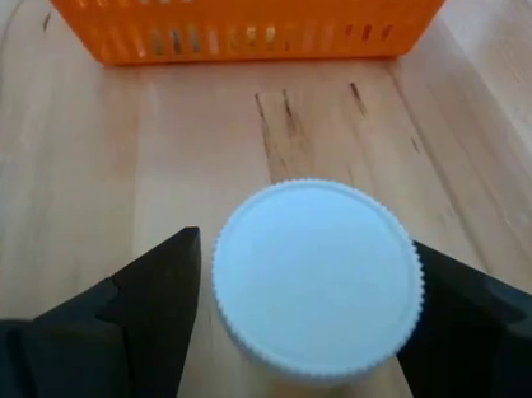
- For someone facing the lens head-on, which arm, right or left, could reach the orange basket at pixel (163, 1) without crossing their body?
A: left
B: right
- B: right
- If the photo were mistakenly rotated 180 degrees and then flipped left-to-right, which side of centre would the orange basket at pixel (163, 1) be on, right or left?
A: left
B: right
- A: left
